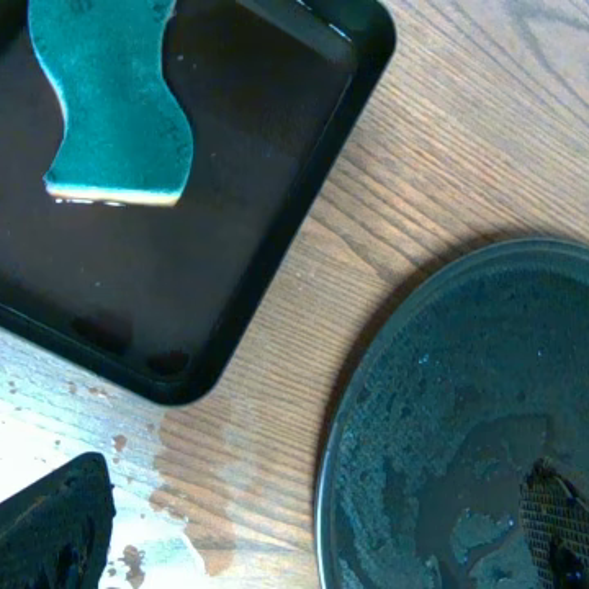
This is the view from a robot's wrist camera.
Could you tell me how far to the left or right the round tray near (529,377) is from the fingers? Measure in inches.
6.2 inches to the right to line up with the round tray near (529,377).
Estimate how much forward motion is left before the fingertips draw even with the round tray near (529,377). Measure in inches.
Still 10.1 inches.
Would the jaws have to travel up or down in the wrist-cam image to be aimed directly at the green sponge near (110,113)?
Head up to aim at the green sponge near (110,113).
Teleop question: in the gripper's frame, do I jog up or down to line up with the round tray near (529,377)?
To aim directly at the round tray near (529,377), the end effector must shift, in its own frame, down.
